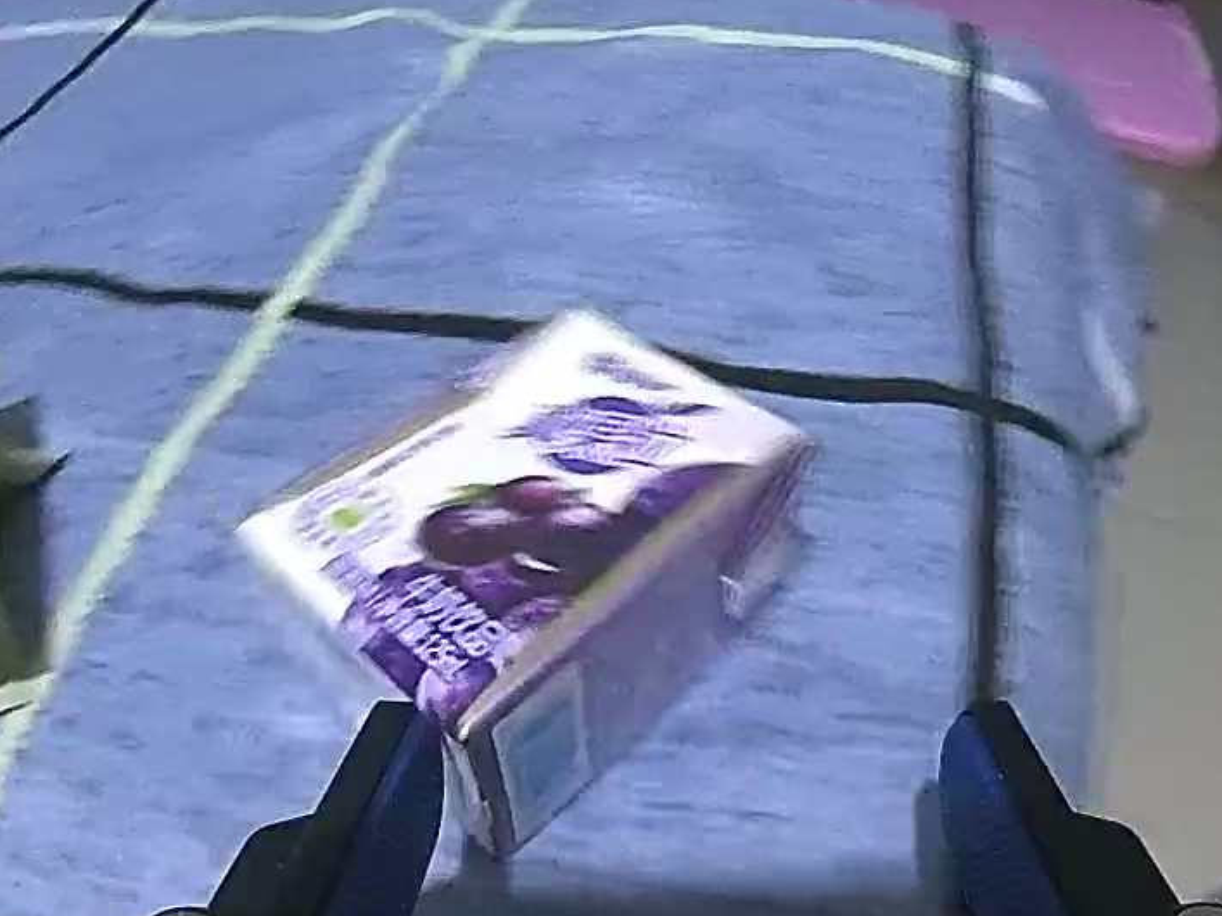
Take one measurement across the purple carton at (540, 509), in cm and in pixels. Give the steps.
Actual size ≈ 5.6 cm
Opposite edges: (451, 394), (680, 689)
Apparent size = √((680 − 451)² + (689 − 394)²) = 373 px
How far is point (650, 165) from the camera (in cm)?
27.4
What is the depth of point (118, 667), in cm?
16.7
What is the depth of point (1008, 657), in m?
0.173
